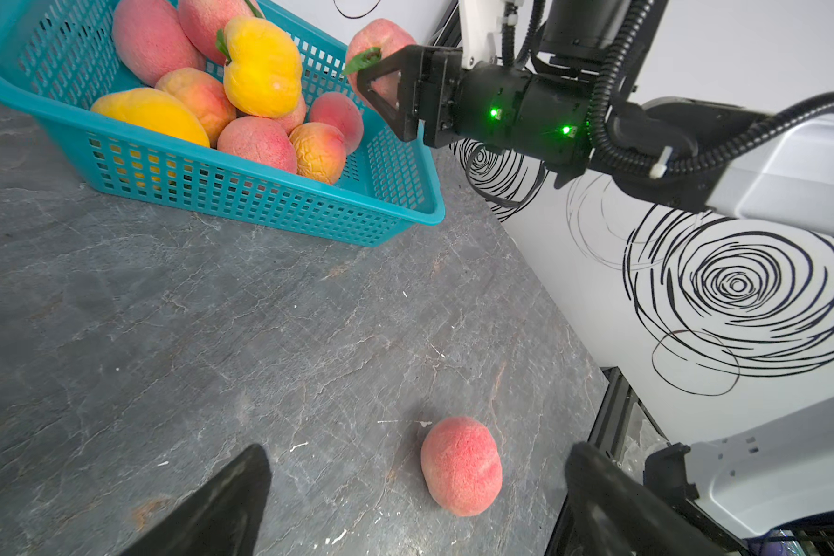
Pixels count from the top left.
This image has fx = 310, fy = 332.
- Need to align with the turquoise basket at 263,209: what's my horizontal and vertical correction?
- left: 152 mm, then up: 6 mm
- gripper pushed 500 mm where it points... still short of the turquoise basket at 263,209? Reply YES or NO.
- NO
